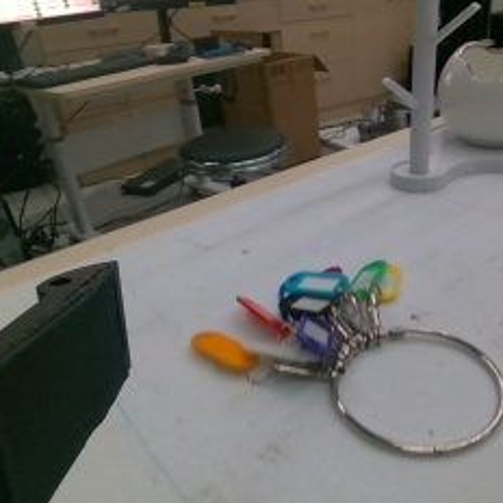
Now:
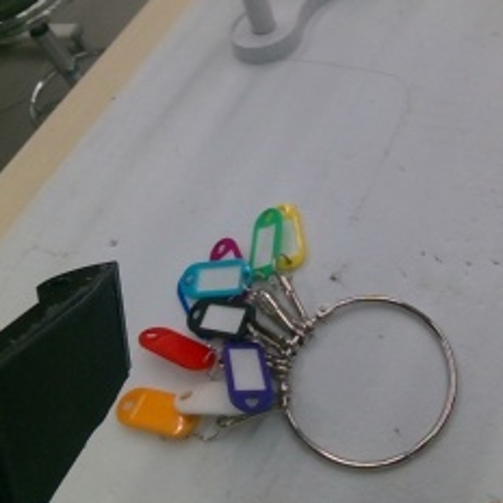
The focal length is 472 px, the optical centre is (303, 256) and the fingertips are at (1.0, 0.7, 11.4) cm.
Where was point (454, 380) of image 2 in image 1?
[501, 413]
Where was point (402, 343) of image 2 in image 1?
[460, 375]
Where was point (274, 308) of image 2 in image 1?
[355, 310]
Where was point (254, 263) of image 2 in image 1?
[353, 286]
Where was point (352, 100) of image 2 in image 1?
[473, 225]
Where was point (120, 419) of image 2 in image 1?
[193, 344]
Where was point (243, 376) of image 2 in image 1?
[311, 339]
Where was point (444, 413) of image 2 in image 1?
[481, 433]
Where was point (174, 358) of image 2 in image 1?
[259, 317]
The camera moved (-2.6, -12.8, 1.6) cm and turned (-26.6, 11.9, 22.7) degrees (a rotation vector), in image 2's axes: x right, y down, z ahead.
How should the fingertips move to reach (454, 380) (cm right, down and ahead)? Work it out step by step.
Match in image 1: (501, 413)
Lens distortion: small
With the camera's turn undone = (501, 413) rotated by (26.6, -11.9, -22.7) degrees = (392, 127)
Parallax in y = 127 − 380 = -253 px
Pixels from centre = 127 − 256 = -129 px
Depth = (focal length × move down − pixels from centre × move ahead) / parallax = (472 × (-12.8) − (-129) × 1.6) / (-253) = (-6041.6 − (-206.4)) / (-253) = -5835.2 / (-253) = 23.1 cm
Right of the camera = (x − centre x) × depth / focal length = (454 − 303) × 23.1 / 472 = 7.4 cm
Down from the camera = (y − centre y) × depth / focal length = (380 − 256) × 23.1 / 472 = 6.1 cm
Offset = (right, down, depth) − fingertips = (7.4, 6.1, 23.1) − (1.0, 0.7, 11.4) = (6.4, 5.4, 11.7) cm
Between the fingers? no
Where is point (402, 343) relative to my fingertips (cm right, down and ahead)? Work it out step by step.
Match in image 1: (460, 375)
Lens distortion: small
With the camera's turn undone = (460, 375) rotated by (26.6, -11.9, -22.7) degrees = (349, 107)
Parallax in y = 107 − 343 = -236 px
Pixels from centre = 107 − 256 = -149 px
Depth = (focal length × move down − pixels from centre × move ahead) / parallax = (472 × (-12.8) − (-149) × 1.6) / (-236) = (-6041.6 − (-238.4)) / (-236) = -5803.2 / (-236) = 24.6 cm
Right of the camera = (x − centre x) × depth / focal length = (402 − 303) × 24.6 / 472 = 5.2 cm
Down from the camera = (y − centre y) × depth / focal length = (343 − 256) × 24.6 / 472 = 4.5 cm
Offset = (right, down, depth) − fingertips = (5.2, 4.5, 24.6) − (1.0, 0.7, 11.4) = (4.2, 3.8, 13.2) cm
Between the fingers? no
